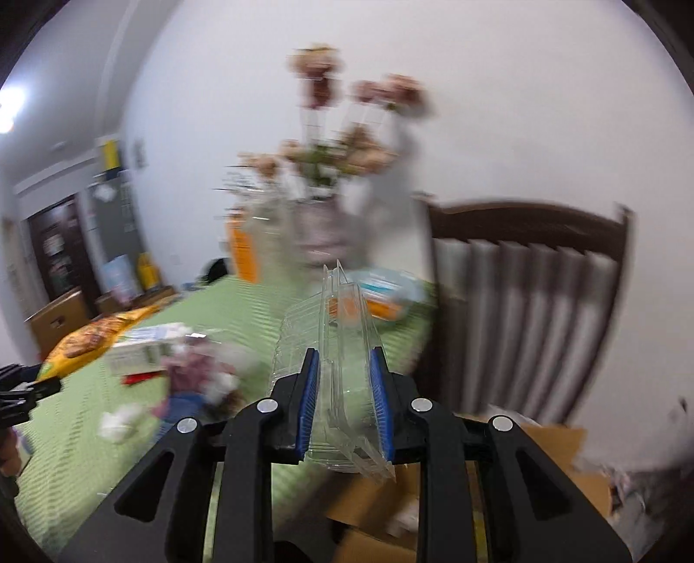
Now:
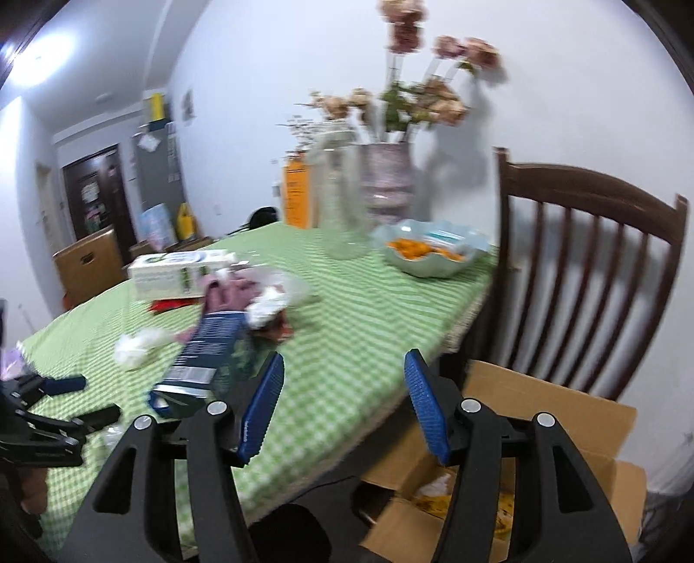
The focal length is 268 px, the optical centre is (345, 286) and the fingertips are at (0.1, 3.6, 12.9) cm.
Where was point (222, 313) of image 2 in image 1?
[185, 396]
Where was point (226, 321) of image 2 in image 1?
[189, 403]
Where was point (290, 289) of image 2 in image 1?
[241, 365]
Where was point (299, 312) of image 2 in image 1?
[251, 383]
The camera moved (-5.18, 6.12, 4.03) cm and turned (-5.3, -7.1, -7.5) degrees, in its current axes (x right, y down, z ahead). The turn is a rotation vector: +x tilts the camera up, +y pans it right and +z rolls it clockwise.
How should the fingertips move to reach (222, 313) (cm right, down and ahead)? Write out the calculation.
Match in image 1: (185, 396)
Lens distortion: too large to triangulate
Depth ≈ 29.2 cm
Right of the camera ≈ -14.6 cm
Down from the camera ≈ 3.2 cm
From the fingertips = (right, down, depth) − fingertips = (-14.6, 3.2, 29.2) − (0.1, 3.6, 12.9) = (-14.7, -0.4, 16.3) cm
Is that point where the fingertips would close? no
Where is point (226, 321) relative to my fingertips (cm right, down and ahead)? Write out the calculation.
Match in image 1: (189, 403)
Lens distortion: too large to triangulate
Depth ≈ 27.6 cm
Right of the camera ≈ -13.3 cm
Down from the camera ≈ 3.9 cm
From the fingertips = (right, down, depth) − fingertips = (-13.3, 3.9, 27.6) − (0.1, 3.6, 12.9) = (-13.4, 0.3, 14.7) cm
Is that point where the fingertips would close? no
